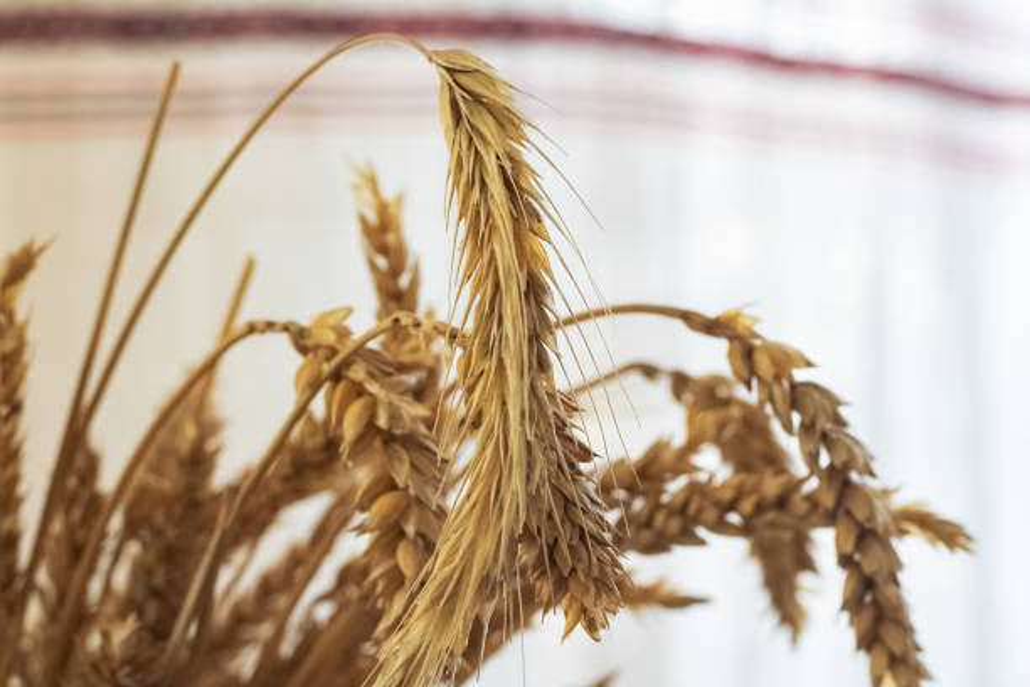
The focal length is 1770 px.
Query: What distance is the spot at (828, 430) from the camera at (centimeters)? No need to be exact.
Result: 29 centimetres
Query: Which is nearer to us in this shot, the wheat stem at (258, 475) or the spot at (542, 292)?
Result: The spot at (542, 292)
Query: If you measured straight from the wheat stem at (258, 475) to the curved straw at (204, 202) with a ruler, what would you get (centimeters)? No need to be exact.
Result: 5 centimetres
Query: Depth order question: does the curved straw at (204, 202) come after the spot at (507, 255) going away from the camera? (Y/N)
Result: Y
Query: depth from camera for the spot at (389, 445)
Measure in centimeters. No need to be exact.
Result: 27 centimetres
